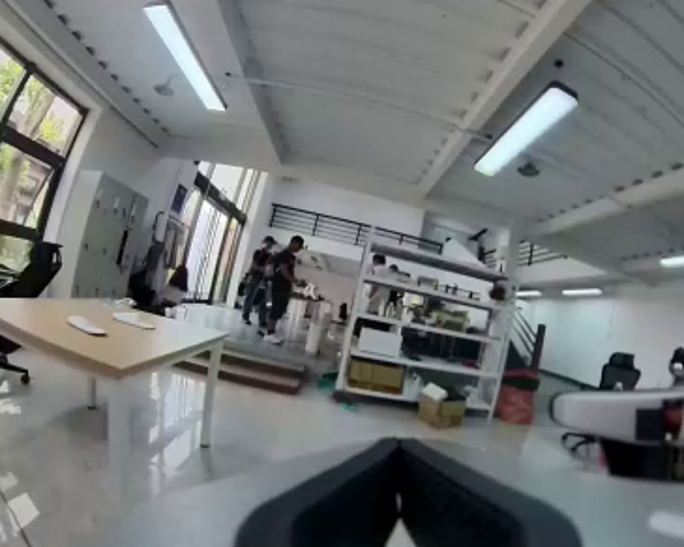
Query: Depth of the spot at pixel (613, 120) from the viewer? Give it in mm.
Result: roughly 1356 millimeters
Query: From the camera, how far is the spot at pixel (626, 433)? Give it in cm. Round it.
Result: roughly 10 centimeters
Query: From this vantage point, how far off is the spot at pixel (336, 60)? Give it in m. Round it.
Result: roughly 1.87 meters
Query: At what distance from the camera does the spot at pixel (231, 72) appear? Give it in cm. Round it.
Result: roughly 220 centimeters
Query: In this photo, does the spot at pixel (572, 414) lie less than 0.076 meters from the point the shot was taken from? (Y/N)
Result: N
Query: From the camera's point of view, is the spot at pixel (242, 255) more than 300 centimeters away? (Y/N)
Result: Y
